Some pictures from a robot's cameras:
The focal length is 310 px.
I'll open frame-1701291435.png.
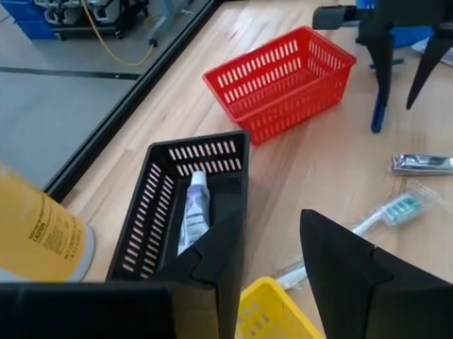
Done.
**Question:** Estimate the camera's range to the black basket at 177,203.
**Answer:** It's about 34.2 cm away.

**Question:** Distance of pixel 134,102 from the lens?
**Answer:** 48.9 cm.

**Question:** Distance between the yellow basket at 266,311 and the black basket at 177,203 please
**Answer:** It comes to 16.5 cm.

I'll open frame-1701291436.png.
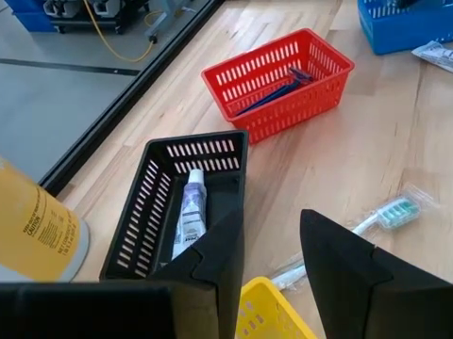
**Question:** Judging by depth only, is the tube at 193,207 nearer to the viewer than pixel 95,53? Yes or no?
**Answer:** Yes

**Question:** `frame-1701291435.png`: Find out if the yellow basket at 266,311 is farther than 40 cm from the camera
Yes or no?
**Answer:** No

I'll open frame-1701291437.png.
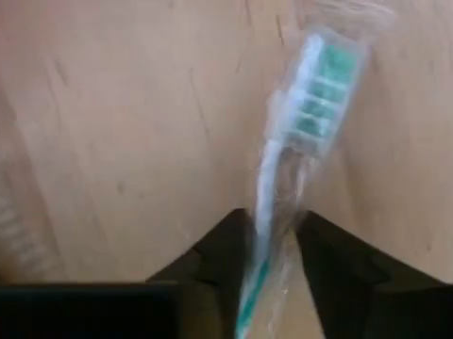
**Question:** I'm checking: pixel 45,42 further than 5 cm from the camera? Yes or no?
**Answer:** Yes

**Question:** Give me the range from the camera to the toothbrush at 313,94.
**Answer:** About 9.8 cm from the camera.

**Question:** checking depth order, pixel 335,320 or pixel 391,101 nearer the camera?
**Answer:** Pixel 335,320, it seems.

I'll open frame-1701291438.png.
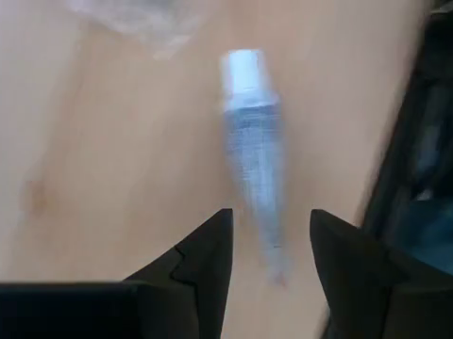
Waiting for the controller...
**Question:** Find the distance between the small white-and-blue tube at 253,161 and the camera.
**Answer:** 13.2 cm, roughly.

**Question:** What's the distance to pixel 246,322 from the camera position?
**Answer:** Maybe 14.7 cm.

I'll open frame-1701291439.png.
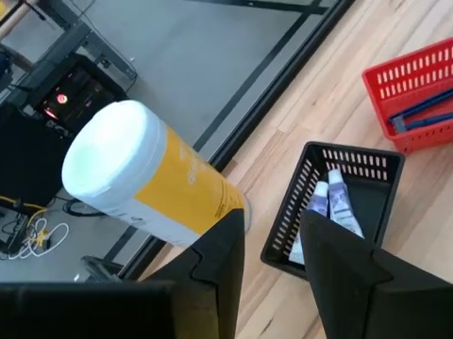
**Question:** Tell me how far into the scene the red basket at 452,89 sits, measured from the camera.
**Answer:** Depth: 34.9 cm.

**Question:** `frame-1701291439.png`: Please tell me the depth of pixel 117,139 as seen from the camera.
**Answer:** That's 27.9 cm.

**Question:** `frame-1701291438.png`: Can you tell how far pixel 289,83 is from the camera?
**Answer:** It's 14.1 cm away.

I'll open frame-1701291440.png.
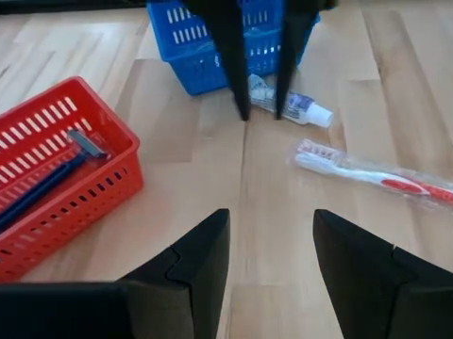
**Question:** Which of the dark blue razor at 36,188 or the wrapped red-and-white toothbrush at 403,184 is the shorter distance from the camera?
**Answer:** The wrapped red-and-white toothbrush is nearer the lens.

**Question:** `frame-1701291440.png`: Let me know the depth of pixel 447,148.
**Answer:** Close to 25.0 cm.

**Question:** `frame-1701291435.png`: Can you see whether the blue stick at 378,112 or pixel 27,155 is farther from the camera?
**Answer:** Pixel 27,155 lies farther out.

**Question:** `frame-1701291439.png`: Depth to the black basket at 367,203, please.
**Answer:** 34.7 cm, roughly.

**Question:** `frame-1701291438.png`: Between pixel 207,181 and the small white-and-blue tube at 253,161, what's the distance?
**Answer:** I get 2.5 cm.

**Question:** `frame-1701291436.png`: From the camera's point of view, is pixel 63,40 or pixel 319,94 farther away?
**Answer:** Pixel 63,40 is deeper.

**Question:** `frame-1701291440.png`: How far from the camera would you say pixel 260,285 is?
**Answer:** Somewhere near 21.0 cm.

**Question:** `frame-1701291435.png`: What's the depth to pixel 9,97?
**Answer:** I'd say 263.3 cm.

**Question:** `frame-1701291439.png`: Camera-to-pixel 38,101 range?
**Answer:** Close to 212.8 cm.

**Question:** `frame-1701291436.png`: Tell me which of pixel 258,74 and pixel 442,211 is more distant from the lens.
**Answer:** Pixel 258,74 is further.

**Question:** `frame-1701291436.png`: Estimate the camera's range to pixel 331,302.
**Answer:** The depth is 7.6 cm.

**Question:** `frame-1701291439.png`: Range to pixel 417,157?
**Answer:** It's about 34.5 cm away.

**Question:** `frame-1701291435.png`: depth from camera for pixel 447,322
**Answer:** The camera is 3.7 cm from pixel 447,322.

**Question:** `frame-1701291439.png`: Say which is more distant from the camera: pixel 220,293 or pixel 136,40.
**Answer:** Pixel 136,40 is further away.

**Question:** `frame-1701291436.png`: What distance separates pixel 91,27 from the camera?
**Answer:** 289.1 cm.

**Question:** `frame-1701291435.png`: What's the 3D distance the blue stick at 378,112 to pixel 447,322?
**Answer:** Roughly 32.6 cm.

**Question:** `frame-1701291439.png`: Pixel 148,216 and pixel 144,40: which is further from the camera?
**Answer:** It would be pixel 144,40.

